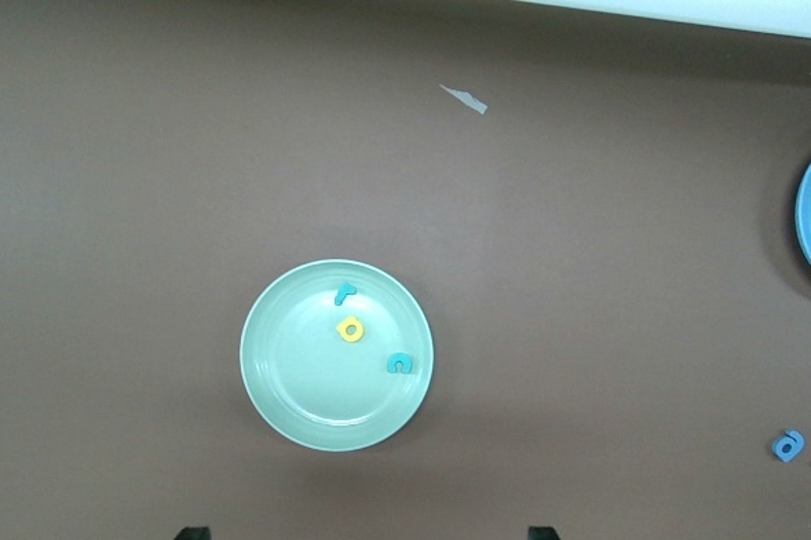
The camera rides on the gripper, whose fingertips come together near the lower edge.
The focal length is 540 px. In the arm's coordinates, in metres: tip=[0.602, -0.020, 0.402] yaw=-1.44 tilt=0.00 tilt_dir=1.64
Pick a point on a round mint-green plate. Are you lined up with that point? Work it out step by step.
Round mint-green plate: at (325, 389)
Spot straight below the gripper: (396, 362)
Offset right in the image ≈ -0.076 m
Offset up in the image ≈ -0.028 m
Image right, in the arm's axes = (cos(yaw), sin(yaw)) = (cos(-1.44), sin(-1.44)) = (0.130, -0.991)
Image up, in the arm's axes = (-sin(yaw), cos(yaw)) = (0.991, 0.130)
Move = offset right × image right + offset up × image up = -0.076 × (0.130, -0.991) + (-0.028) × (0.991, 0.130) = (-0.038, 0.072) m
Goal = tip + move = (0.602, -0.020) + (-0.038, 0.072) = (0.564, 0.052) m
Distance to move = √((-0.038)² + 0.072²) = 0.081 m
Lined up (within 0.02 m)? 0.081 ≥ 0.02, so no
